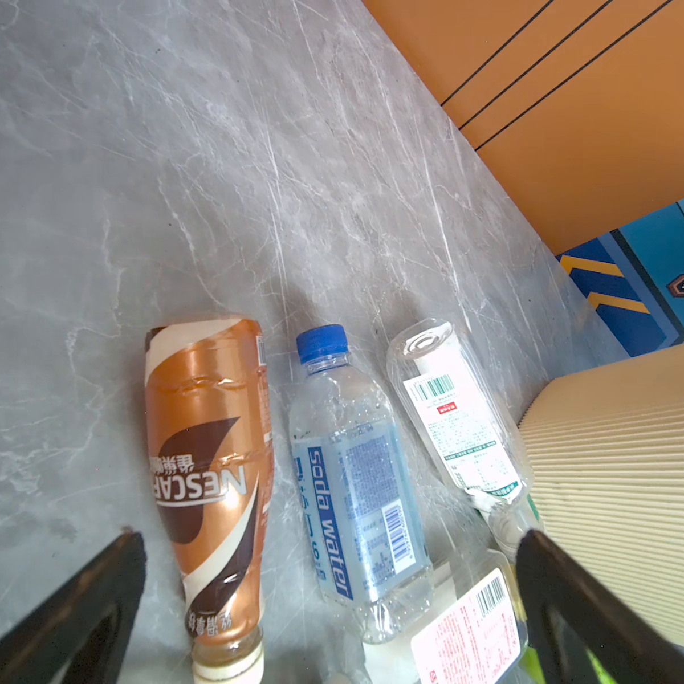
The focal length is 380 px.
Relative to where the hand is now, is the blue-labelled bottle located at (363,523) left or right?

right

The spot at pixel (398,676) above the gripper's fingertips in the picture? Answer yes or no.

no

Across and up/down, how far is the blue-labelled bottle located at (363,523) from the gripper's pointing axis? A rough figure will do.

right by 2 cm and down by 9 cm

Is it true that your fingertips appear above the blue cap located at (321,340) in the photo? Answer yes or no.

no

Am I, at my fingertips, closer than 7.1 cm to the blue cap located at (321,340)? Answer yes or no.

no

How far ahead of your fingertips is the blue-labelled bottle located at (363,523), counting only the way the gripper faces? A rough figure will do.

8 cm

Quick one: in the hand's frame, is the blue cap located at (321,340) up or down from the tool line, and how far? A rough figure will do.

down by 2 cm

